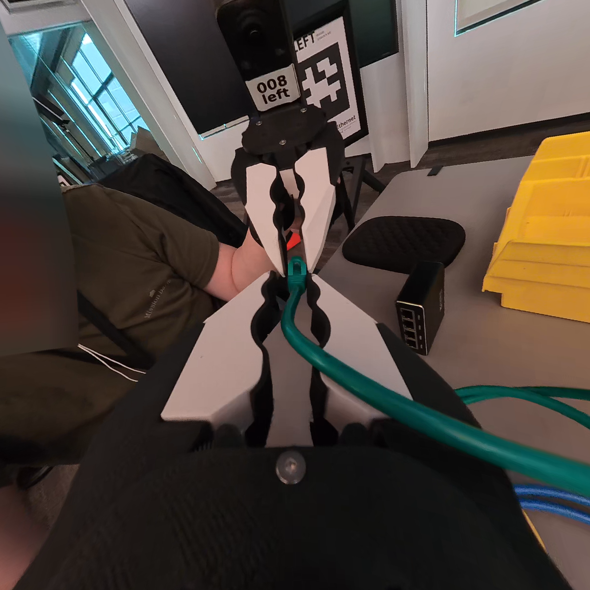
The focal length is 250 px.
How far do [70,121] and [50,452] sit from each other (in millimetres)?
5656

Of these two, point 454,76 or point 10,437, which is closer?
point 10,437

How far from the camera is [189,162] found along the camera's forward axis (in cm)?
429.3

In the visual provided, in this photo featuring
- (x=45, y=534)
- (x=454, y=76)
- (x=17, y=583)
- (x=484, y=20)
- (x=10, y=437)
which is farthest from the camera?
(x=454, y=76)

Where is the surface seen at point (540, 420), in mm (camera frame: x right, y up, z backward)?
(203, -104, -205)

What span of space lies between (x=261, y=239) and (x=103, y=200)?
0.333 m

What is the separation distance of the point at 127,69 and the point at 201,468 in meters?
5.049

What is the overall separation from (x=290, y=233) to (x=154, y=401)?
1.632 metres

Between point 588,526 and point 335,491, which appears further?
point 588,526

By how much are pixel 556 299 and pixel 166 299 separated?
481 millimetres

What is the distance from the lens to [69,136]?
4.169 m

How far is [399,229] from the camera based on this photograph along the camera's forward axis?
1.401 feet

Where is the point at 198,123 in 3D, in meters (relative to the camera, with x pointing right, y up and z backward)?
(-0.742, 1.323, -1.908)

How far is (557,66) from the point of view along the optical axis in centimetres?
168.1

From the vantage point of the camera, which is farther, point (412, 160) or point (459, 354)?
point (412, 160)

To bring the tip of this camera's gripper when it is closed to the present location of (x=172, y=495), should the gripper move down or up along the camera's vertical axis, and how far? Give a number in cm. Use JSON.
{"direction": "down", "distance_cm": 4.9}

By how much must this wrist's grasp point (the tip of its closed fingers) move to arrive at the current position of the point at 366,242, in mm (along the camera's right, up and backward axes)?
(128, 82, -284)

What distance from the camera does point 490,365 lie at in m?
0.247

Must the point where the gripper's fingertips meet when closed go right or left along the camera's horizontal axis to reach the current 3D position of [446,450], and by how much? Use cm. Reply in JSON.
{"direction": "right", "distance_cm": 3.7}

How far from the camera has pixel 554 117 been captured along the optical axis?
1.840 meters

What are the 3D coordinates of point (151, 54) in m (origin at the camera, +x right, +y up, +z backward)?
(-1.941, 3.249, -3.345)

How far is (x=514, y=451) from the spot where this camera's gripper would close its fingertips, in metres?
0.121

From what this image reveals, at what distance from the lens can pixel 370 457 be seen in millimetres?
52

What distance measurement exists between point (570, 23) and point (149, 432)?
2.889 m

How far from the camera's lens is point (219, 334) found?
9.1 cm

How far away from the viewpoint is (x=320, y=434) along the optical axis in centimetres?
25.9

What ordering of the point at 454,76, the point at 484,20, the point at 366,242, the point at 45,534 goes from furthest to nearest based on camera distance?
the point at 454,76
the point at 484,20
the point at 366,242
the point at 45,534
